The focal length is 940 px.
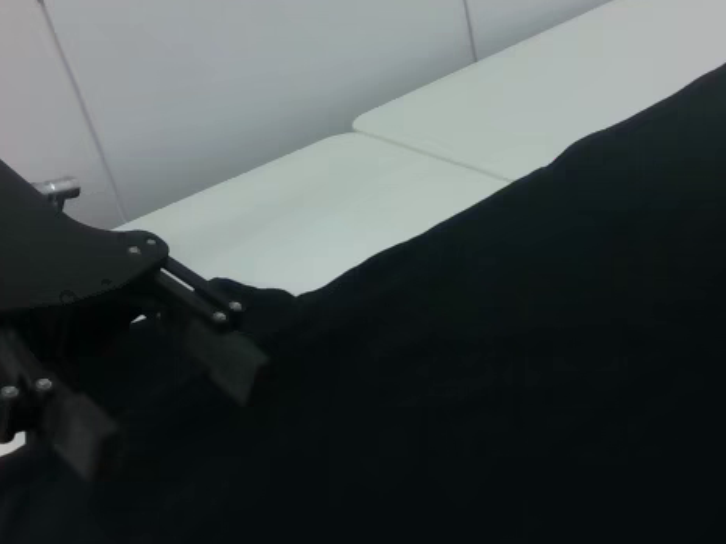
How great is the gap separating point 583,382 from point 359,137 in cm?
42.4

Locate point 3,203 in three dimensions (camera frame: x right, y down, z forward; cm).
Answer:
(-13.6, -2.6, 35.5)

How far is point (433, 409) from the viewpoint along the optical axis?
448 millimetres

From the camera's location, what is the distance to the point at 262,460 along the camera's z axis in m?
0.437

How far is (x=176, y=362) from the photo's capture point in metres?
0.521

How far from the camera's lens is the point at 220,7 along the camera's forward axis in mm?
800

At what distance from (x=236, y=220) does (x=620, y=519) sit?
0.424 m

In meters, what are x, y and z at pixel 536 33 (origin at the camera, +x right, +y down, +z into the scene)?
(0.176, -0.242, 0.958)

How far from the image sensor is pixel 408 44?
0.898 m

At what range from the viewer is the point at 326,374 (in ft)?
1.606

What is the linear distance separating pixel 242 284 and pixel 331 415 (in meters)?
0.175

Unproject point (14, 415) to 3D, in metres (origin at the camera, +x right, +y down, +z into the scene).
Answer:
(-0.111, 0.046, 0.303)

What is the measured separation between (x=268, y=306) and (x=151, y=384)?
9.4cm

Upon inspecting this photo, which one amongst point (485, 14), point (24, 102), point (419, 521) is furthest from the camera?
point (485, 14)

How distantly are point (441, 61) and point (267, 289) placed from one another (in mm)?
415

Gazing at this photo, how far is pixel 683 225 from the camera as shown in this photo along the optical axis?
0.542 m

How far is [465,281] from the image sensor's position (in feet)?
1.785

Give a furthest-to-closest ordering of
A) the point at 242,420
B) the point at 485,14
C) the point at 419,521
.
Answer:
the point at 485,14
the point at 242,420
the point at 419,521

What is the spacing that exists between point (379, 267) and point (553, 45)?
413 millimetres

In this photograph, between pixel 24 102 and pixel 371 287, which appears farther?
pixel 24 102

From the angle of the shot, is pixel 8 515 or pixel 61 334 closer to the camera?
pixel 61 334

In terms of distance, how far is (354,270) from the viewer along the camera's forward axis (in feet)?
1.930

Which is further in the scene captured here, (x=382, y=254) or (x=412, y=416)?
(x=382, y=254)
